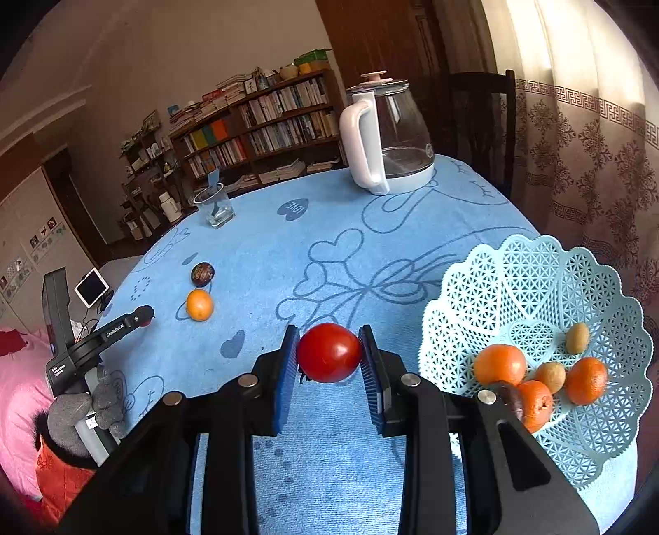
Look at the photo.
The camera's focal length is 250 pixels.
1. Does a 4 cm opening suffice to grasp the tomato near [328, 350] across its width?
yes
2. How far does the orange near [499, 361] lie from the point of view of this shot?
13.3 cm
3. Quick one: depth of the tomato near [328, 350]?
10.3 cm
